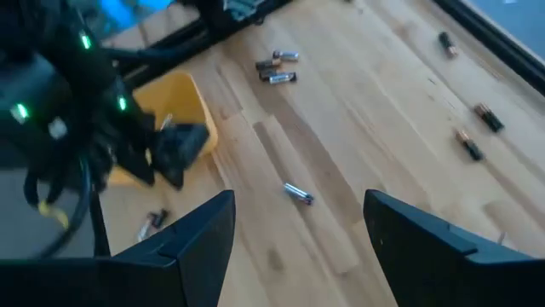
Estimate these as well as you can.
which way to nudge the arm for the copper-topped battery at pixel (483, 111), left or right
Right.
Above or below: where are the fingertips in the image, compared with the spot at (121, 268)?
Above.
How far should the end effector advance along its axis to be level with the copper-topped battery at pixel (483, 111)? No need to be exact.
13 in.
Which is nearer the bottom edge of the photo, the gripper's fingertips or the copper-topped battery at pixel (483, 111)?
The gripper's fingertips.
